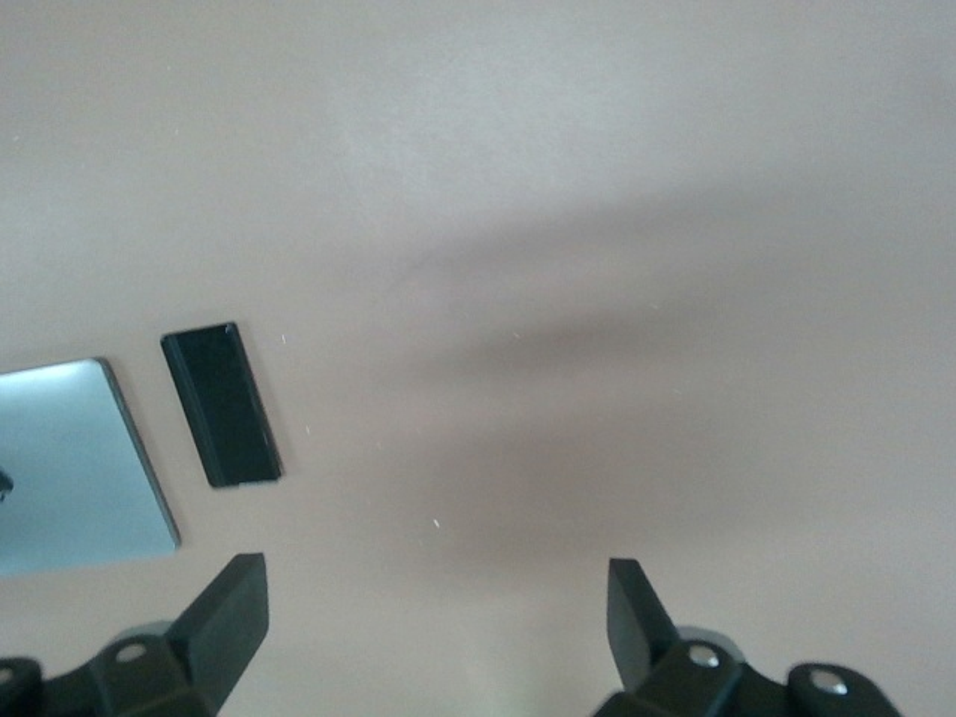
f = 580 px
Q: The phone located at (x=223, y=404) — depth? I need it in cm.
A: 53.6 centimetres
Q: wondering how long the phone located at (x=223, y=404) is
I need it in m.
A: 0.155 metres
